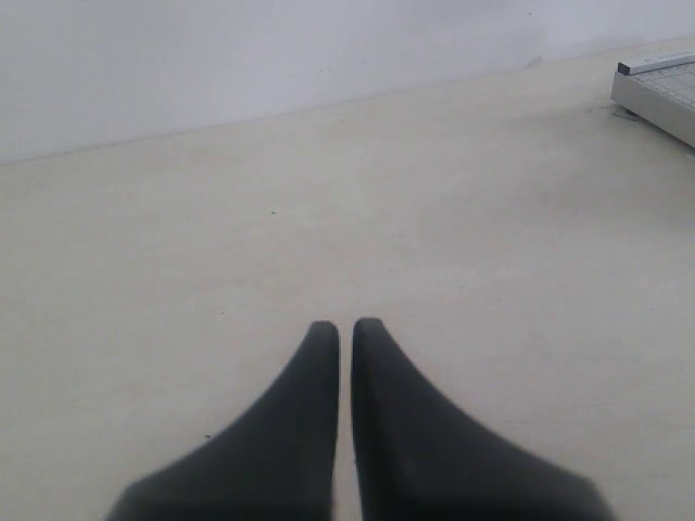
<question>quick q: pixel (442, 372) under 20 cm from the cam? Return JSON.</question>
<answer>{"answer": false}</answer>
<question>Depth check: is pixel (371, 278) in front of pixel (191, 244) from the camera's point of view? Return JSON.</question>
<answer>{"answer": true}</answer>
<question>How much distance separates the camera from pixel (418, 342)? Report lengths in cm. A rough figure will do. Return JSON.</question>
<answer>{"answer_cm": 34}</answer>
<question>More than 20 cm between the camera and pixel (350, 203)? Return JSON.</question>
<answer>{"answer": true}</answer>
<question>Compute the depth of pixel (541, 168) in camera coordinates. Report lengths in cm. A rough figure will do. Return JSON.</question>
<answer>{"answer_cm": 49}</answer>
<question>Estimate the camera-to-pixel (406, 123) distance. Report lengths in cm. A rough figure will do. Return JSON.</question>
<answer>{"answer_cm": 61}</answer>
